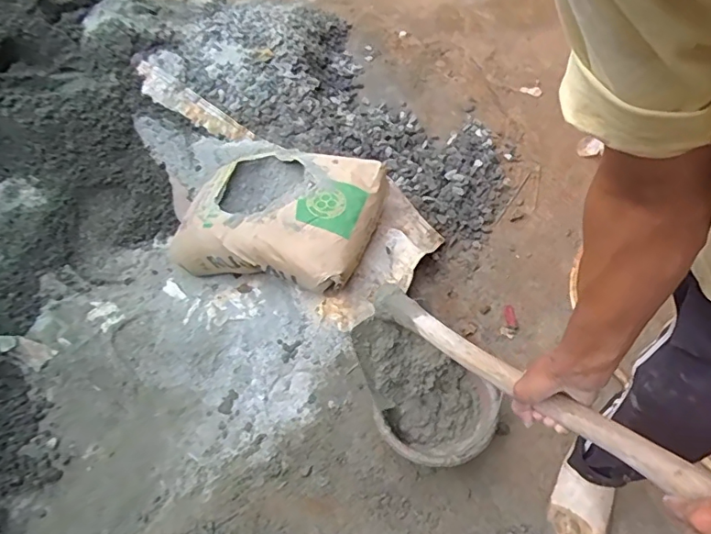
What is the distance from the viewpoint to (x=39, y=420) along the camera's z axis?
52.70 inches

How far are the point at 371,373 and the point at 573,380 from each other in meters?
0.481

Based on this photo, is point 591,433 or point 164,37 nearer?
point 591,433

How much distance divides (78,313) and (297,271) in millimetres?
648

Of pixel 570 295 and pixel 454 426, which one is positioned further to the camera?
pixel 570 295

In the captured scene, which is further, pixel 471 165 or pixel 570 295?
pixel 471 165

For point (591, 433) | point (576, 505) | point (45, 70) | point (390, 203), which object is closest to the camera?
point (591, 433)

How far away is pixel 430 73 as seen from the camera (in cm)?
197.5

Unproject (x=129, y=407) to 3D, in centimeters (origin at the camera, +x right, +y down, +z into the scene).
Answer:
(-55.3, 34.7, 132.8)

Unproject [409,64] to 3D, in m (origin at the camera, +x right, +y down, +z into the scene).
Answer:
(0.212, -0.791, 2.017)

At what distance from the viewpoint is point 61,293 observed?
146.6cm

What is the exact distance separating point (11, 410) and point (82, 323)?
250 mm

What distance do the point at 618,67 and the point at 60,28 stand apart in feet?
6.077

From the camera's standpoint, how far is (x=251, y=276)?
4.546 ft

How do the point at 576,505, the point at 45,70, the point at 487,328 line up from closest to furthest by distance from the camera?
the point at 576,505
the point at 487,328
the point at 45,70

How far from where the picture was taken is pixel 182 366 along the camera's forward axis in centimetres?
135.6

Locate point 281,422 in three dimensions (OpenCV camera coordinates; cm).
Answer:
(-17.4, 37.3, 126.1)

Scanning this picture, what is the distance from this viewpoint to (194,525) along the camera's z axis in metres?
1.074

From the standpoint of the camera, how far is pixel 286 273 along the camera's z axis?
1.245 metres

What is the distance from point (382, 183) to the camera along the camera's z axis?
52.75 inches

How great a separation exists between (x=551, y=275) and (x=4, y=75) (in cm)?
165.8

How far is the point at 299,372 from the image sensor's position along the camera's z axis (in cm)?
131.2

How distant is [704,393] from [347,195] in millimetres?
895
